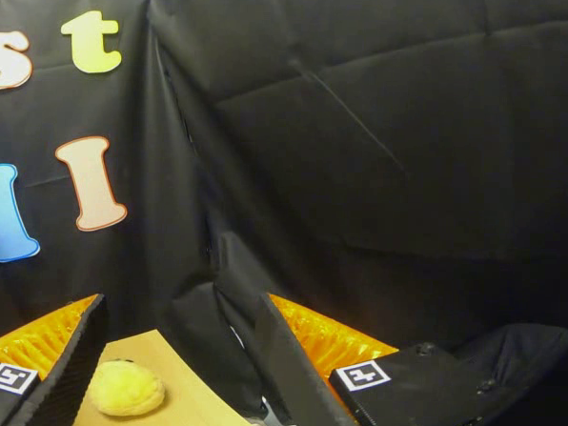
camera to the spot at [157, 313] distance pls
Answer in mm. roughly 801 mm
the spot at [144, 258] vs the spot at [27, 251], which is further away the spot at [144, 258]
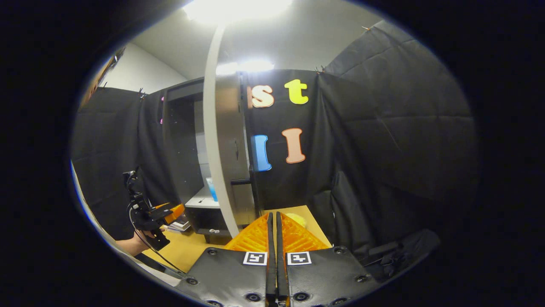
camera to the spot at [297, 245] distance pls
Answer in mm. roughly 71 mm
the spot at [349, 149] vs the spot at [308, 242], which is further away the spot at [349, 149]
